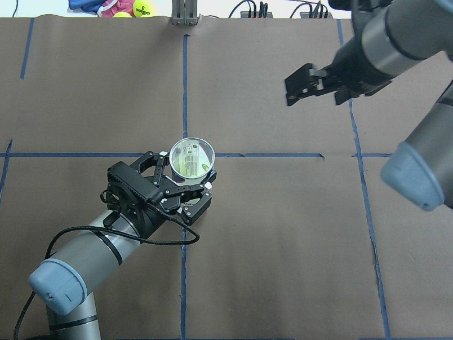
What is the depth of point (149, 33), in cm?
102.2
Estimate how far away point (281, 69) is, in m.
0.984
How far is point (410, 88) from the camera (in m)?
0.968
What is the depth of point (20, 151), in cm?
89.7
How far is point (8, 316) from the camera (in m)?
0.766
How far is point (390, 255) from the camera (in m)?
0.819
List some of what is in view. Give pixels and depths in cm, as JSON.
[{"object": "aluminium frame post", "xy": [184, 13], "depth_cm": 99.2}, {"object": "spare tennis ball on desk", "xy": [141, 8], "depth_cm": 112.3}]
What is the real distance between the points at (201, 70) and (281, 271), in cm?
52.5
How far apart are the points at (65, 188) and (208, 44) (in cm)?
51.5
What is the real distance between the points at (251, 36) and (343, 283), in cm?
65.3
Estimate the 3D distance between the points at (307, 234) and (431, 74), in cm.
54.5
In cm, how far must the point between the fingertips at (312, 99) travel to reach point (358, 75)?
15.5
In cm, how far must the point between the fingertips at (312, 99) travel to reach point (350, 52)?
15.8
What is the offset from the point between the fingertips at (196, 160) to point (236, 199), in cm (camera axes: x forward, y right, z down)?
17.0, 8.8, 6.7
